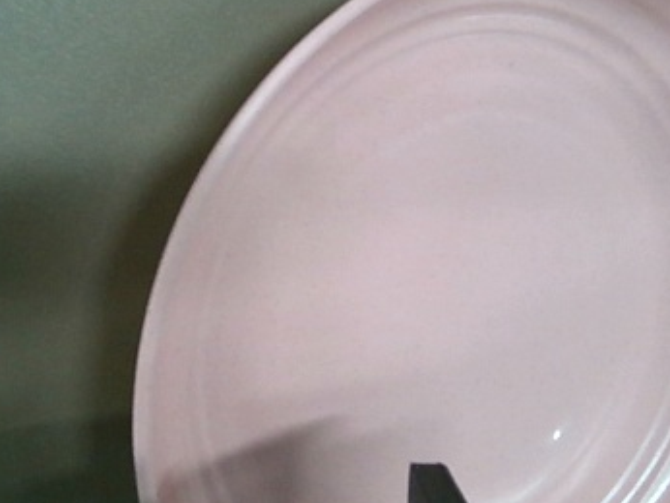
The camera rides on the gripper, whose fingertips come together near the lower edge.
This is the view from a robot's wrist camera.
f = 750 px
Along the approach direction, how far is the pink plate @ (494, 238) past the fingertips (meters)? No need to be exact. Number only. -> 0.03
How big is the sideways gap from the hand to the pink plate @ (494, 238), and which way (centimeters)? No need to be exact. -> 8 right
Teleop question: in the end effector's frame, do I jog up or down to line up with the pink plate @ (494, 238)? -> up
